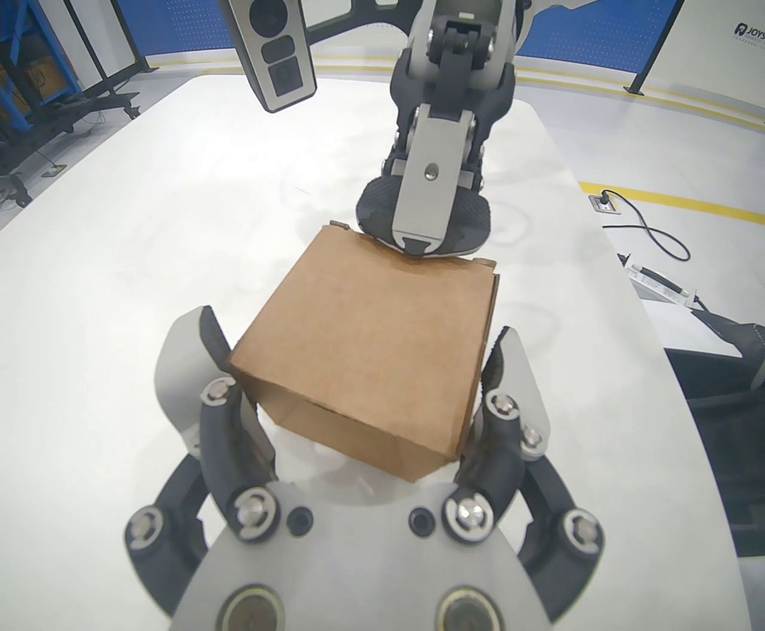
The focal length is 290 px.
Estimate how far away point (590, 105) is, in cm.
193.1
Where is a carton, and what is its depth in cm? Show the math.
Position in the image: (382, 312)
Edges: (252, 322), (478, 378)
Size in the image = √((478 − 252)² + (378 − 322)²) = 233 px
Real size ≈ 8.7 cm
Depth = focal length × real size / size in the image = 290 × 8.7 / 233 = 10.8 cm
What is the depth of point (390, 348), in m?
0.104
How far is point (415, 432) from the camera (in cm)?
9.0
